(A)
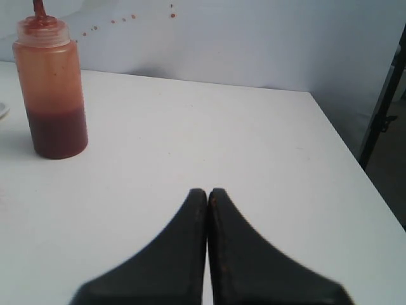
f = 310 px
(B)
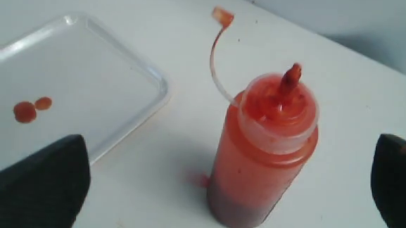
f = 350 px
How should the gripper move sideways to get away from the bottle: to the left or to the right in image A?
right

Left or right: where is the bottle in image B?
right

